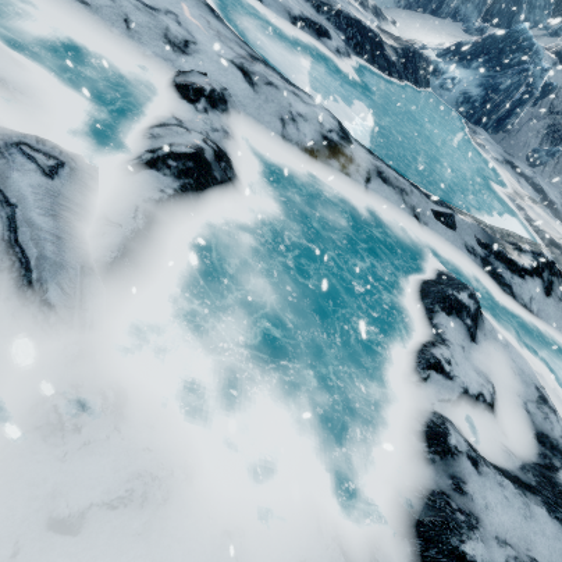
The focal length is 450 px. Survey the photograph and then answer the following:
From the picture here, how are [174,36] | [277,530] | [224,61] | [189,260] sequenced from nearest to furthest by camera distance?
[277,530] → [189,260] → [174,36] → [224,61]

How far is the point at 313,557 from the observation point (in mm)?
3483

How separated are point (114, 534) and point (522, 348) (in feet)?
27.0

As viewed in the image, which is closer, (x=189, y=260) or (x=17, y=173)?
(x=17, y=173)

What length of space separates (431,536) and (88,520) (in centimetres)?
290

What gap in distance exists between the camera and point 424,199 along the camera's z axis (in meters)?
10.00

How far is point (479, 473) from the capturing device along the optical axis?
191 inches

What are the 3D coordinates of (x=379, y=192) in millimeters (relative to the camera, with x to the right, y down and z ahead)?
(1987, -1816, 8859)

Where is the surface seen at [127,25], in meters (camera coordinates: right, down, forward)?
(-2.32, -3.86, 6.48)

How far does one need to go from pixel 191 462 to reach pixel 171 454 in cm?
18

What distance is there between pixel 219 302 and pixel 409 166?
9.97m

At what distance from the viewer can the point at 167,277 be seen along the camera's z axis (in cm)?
435

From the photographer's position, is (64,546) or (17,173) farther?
(17,173)

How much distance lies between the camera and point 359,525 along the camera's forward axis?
4002 millimetres

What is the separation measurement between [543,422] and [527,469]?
53.5 inches

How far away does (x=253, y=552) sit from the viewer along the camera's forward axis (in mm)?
3270

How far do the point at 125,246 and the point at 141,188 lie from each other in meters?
0.90

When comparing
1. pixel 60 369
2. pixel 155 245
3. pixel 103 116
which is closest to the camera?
pixel 60 369

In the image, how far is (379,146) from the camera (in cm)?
1214

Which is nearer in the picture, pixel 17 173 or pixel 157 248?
pixel 17 173

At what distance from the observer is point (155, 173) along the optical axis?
485 centimetres

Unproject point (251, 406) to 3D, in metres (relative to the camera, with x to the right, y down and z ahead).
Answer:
(-0.27, 1.13, 4.19)

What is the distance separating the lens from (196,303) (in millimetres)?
4519
